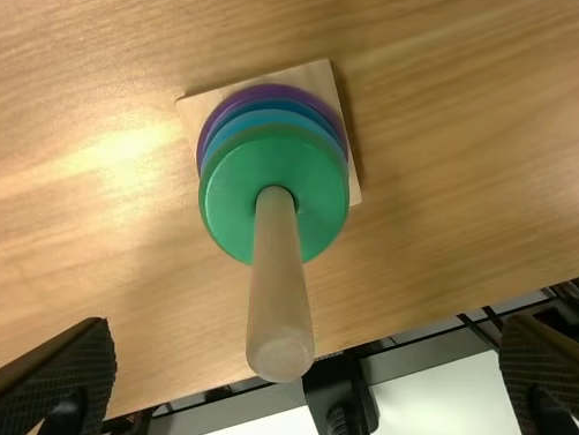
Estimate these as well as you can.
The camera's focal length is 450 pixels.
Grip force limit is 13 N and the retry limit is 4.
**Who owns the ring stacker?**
The photo can't show who owns it.

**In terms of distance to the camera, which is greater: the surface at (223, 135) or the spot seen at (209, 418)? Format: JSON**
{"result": "spot seen at (209, 418)"}

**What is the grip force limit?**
13 N

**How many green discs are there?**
There is one green disc.

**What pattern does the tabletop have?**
Streaky wood grain

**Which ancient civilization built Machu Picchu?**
The Inca civilization built Machu Picchu in the 15th century.

